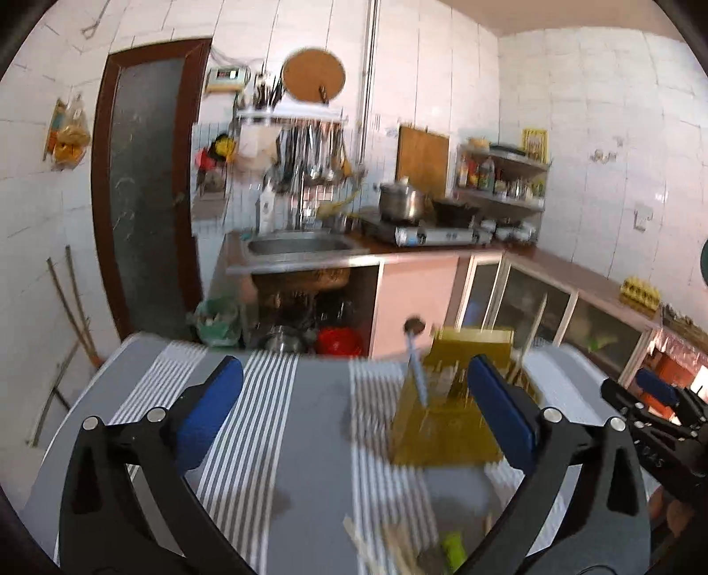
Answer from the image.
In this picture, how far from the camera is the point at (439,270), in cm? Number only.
140.3
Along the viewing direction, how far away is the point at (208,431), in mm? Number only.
74
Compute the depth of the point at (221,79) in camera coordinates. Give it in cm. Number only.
97.7
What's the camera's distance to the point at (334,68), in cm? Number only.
120.9
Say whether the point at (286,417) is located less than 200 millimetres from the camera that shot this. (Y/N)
N
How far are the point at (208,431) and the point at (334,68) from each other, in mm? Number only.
1703
